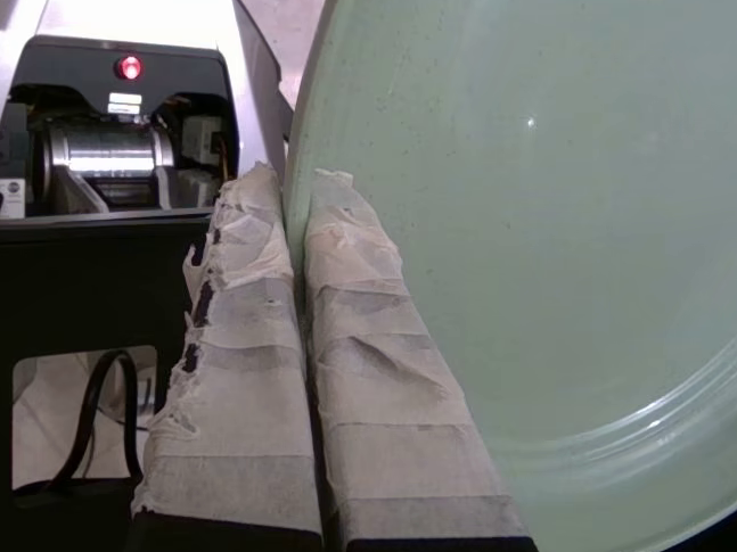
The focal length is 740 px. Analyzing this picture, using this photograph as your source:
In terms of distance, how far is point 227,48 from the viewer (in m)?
0.915

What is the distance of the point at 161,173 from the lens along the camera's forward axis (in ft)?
3.004

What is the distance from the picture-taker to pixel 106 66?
834 millimetres

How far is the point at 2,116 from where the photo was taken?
2.646ft

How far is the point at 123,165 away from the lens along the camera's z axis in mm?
890

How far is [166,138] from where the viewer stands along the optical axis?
0.928 metres

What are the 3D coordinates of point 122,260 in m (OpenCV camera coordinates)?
(-0.092, -0.006, 0.267)

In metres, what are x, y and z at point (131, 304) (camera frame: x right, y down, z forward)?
(-0.091, 0.011, 0.275)

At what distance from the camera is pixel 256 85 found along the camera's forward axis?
0.955m

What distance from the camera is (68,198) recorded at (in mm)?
855

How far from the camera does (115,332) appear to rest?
0.277 m
